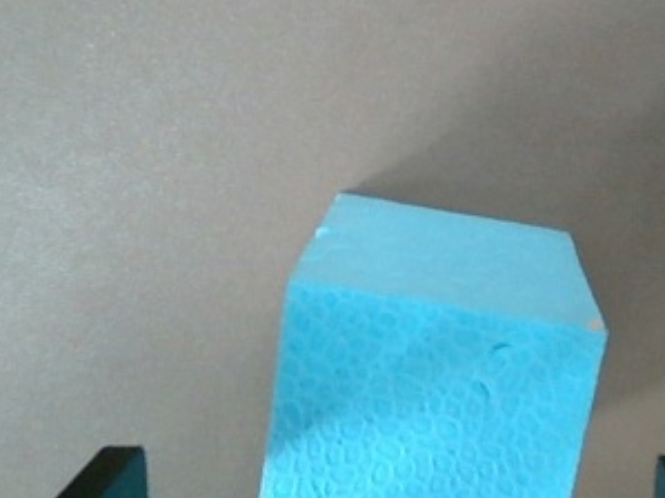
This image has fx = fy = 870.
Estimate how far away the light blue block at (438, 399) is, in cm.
15.9
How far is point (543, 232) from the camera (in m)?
0.209
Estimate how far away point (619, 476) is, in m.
0.228
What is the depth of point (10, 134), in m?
0.209
